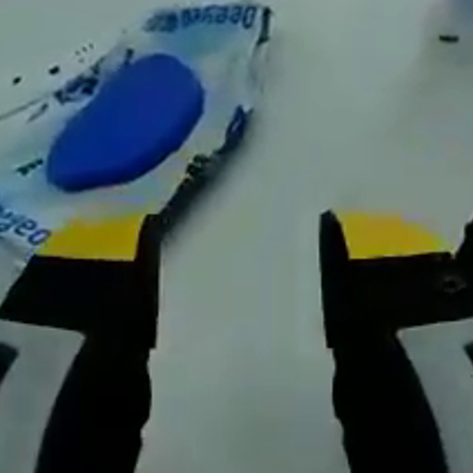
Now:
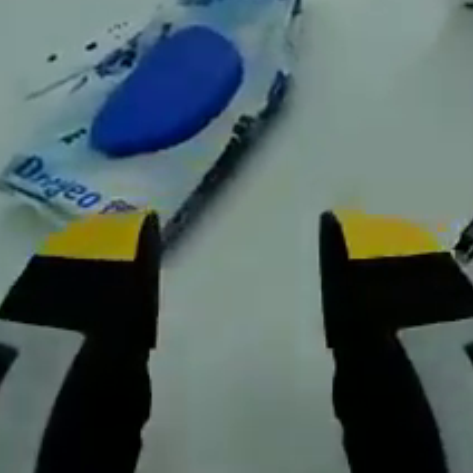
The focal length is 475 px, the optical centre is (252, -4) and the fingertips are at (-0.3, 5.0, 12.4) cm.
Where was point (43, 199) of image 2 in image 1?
out of view
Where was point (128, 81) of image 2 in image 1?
[87, 109]
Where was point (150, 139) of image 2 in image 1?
[106, 173]
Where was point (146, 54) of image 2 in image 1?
[107, 81]
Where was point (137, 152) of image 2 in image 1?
[92, 187]
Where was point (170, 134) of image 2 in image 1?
[127, 168]
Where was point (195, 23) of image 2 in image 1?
[158, 50]
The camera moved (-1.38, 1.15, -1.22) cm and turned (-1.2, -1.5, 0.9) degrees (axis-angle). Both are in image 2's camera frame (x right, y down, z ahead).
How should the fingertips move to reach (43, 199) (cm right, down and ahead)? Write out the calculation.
In image 1: out of view, so can't triangulate
Depth ≈ 19.7 cm
Right of the camera ≈ -10.0 cm
Down from the camera ≈ 9.7 cm
From the fingertips = (right, down, depth) − fingertips = (-10.0, 9.7, 19.7) − (-0.3, 5.0, 12.4) = (-9.7, 4.7, 7.3) cm
Is that point where the fingertips would close? no
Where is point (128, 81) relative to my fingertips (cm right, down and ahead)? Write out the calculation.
In image 1: (87, 109)
Lens distortion: too large to triangulate
Depth ≈ 28.4 cm
Right of the camera ≈ -7.7 cm
Down from the camera ≈ 5.2 cm
From the fingertips = (right, down, depth) − fingertips = (-7.7, 5.2, 28.4) − (-0.3, 5.0, 12.4) = (-7.4, 0.2, 16.0) cm
Is that point where the fingertips would close? no
